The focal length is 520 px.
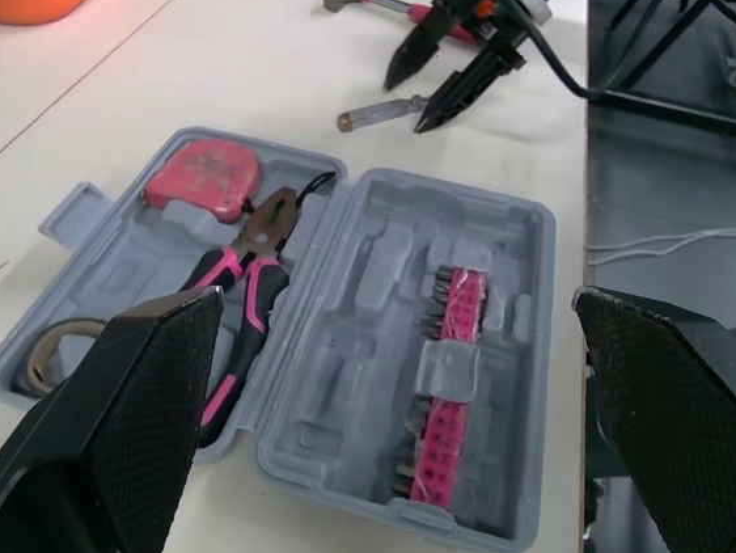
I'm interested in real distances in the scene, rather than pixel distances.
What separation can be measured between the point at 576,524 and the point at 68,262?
10.67 inches

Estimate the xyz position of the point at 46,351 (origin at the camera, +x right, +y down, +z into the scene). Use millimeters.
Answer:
(-153, 36, 241)

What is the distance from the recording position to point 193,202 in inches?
11.73

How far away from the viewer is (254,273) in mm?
270

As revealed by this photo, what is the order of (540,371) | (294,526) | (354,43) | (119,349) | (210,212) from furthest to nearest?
(354,43) > (210,212) > (540,371) > (294,526) > (119,349)

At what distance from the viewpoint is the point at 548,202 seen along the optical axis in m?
0.339

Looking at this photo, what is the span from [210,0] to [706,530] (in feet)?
1.795

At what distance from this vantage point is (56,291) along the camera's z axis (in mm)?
257

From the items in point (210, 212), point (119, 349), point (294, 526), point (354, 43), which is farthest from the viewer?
point (354, 43)

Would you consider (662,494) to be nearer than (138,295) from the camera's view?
Yes

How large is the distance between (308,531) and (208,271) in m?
0.134

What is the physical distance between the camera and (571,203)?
1.118 feet

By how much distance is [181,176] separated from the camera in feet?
1.006

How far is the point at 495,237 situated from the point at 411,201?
55mm

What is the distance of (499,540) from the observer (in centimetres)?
20.1

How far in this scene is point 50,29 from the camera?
443mm

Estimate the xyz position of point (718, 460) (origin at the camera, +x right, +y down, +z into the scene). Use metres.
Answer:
(0.043, 0.023, 0.065)

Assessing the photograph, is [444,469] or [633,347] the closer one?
[633,347]

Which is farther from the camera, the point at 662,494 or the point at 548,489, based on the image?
the point at 548,489

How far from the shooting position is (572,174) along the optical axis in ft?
1.176

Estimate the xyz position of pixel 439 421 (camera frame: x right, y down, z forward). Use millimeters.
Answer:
(31, 64, 231)

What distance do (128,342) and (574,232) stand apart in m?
0.303

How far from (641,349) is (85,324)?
9.81 inches
